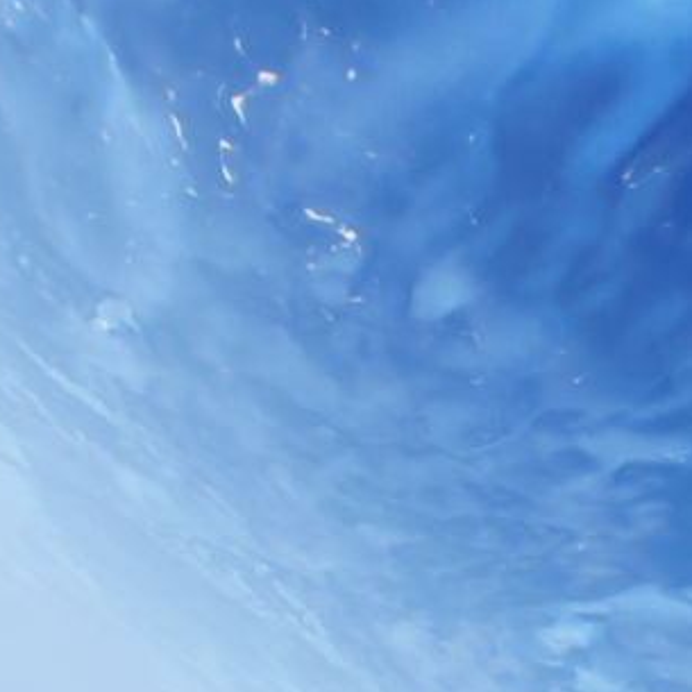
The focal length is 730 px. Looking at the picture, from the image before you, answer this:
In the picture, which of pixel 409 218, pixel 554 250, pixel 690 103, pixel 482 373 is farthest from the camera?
pixel 482 373

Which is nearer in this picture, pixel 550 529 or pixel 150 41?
pixel 150 41

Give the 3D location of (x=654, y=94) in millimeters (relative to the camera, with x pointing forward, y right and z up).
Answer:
(7922, 3379, 2710)

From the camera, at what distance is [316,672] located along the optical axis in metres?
31.5

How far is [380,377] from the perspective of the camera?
14341 mm

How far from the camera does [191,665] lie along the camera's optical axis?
47029mm

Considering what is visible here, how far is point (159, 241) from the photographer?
630 inches

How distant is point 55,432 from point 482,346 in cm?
2114

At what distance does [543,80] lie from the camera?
8.69m

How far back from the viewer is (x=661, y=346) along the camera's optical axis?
971cm

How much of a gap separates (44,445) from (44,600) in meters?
37.2

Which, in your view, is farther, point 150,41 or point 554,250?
point 150,41

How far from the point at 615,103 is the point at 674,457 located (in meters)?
5.54

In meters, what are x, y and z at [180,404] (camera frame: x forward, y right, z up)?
(20.69, -4.26, -1.74)

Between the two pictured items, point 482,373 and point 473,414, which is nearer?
point 482,373

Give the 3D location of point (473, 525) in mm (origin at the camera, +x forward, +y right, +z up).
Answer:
(15725, 2854, -4044)

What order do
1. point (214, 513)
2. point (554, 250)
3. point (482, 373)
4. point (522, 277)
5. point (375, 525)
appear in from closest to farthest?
1. point (554, 250)
2. point (522, 277)
3. point (482, 373)
4. point (375, 525)
5. point (214, 513)

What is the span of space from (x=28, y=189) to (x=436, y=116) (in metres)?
11.1

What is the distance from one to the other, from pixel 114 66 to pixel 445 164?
6119 mm

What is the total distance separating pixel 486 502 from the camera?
14826mm

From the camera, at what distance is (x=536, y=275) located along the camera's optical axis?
10.4m

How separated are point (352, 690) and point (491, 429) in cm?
2193

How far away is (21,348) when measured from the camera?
2476 centimetres
